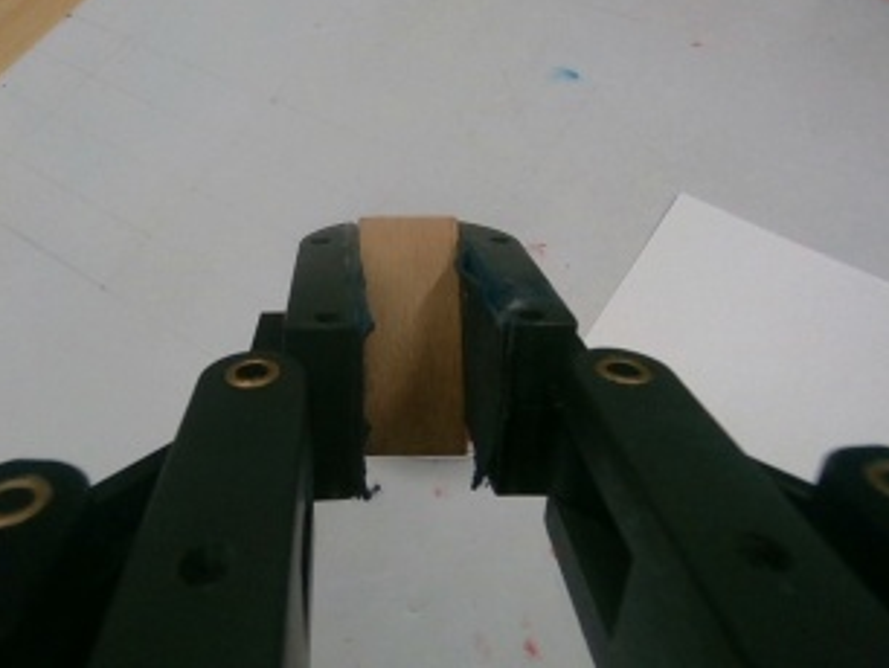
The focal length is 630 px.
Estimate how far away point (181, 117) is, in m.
0.31
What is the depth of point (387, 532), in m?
0.21
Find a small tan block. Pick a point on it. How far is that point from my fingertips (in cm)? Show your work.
Where the fingertips would meet: at (400, 292), depth: about 10.8 cm
Small tan block: at (416, 332), depth: about 10.5 cm
Forward = object depth - fingertip depth = 10.5 - 10.8 = -0.3 cm
Right of the fingertips: about 0.3 cm
Down from the fingertips: about 0.7 cm
Total distance = sqrt(forward^2 + right^2 + down^2) = sqrt((-0.3)^2 + 0.3^2 + 0.7^2) = 0.8 cm
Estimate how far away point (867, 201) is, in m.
0.24
